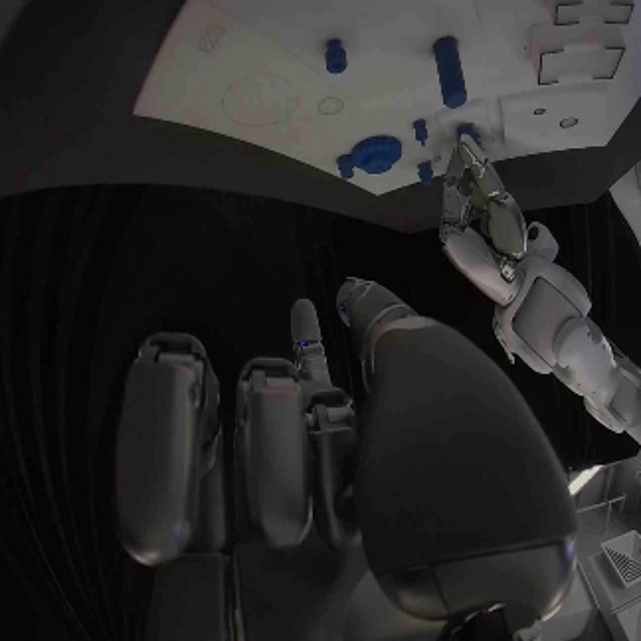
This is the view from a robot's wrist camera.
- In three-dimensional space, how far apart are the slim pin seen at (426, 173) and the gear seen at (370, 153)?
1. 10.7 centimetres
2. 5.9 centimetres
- 1.
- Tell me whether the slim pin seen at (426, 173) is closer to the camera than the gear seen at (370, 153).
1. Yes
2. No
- 2.
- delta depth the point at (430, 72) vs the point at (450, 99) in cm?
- 2.3 centimetres
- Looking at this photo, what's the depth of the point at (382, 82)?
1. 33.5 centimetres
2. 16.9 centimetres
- 2.
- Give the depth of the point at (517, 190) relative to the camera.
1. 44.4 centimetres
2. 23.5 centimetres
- 1.
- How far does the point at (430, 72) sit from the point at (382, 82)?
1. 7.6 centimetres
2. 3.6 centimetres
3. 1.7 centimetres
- 2.
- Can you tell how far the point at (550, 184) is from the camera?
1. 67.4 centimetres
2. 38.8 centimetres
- 2.
